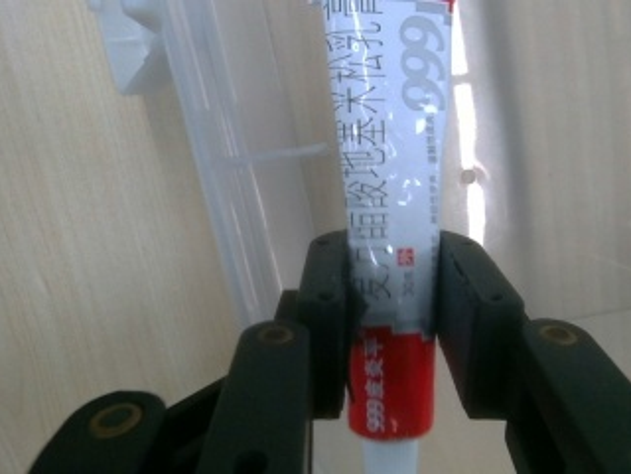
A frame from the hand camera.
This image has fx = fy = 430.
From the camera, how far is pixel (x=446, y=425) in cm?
20.3 centimetres.
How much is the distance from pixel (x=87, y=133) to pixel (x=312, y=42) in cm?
10.0 centimetres.
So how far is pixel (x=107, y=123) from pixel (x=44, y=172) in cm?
3.5 centimetres.
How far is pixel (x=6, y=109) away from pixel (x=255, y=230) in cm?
11.1 centimetres.
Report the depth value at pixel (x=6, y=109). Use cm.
18.4 centimetres.
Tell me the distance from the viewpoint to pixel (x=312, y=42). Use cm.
17.0 centimetres.
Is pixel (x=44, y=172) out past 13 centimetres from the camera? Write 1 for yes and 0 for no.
1
